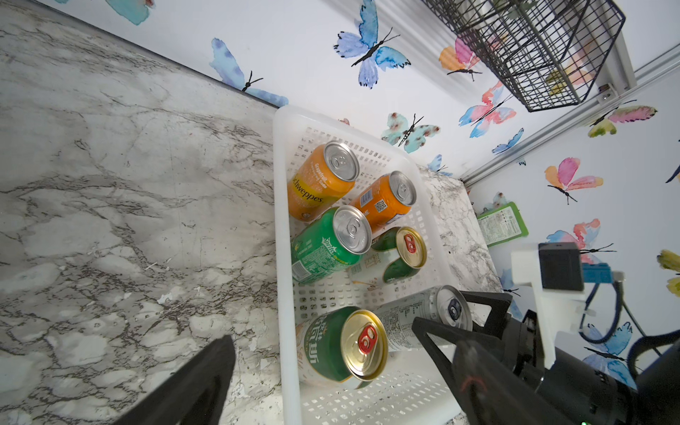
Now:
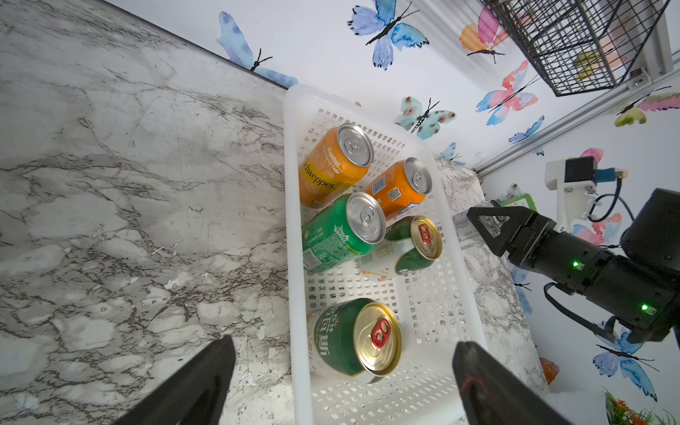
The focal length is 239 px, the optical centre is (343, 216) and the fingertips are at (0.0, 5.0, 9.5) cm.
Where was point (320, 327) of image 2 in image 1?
[310, 336]
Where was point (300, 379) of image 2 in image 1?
[290, 386]
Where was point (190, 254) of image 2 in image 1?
[182, 269]
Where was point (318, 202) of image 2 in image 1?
[307, 215]
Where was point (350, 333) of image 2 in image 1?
[337, 340]
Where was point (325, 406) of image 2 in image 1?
[317, 415]
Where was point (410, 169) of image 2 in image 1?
[395, 182]
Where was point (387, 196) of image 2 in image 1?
[374, 208]
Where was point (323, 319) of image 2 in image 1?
[313, 328]
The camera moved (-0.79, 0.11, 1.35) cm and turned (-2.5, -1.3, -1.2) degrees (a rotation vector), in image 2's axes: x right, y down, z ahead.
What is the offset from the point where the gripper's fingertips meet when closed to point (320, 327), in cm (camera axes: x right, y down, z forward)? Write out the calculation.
Match in image 1: (310, 336)
Lens distortion: small
Corrected for the turn = (310, 336) rotated by (2.5, 1.3, 1.2) degrees = (314, 322)
Shift in x = 314 - 320 = -6 px, too small to triangulate
Depth by eye ≈ 22.1 cm
Right of the camera ≈ -2.1 cm
Down from the camera ≈ 9.6 cm
Offset = (right, down, depth) - fingertips = (-2.1, 9.6, 22.1) - (0.0, 5.0, 9.5) = (-2.1, 4.6, 12.6) cm
Between the fingers? no
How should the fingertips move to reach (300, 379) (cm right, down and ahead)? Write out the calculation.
Match in image 1: (290, 386)
Lens distortion: small, but non-square pixels can throw off triangulation
Depth by eye ≈ 16.7 cm
Right of the camera ≈ -3.0 cm
Down from the camera ≈ 10.7 cm
Offset = (right, down, depth) - fingertips = (-3.0, 10.7, 16.7) - (0.0, 5.0, 9.5) = (-3.0, 5.7, 7.2) cm
Between the fingers? no
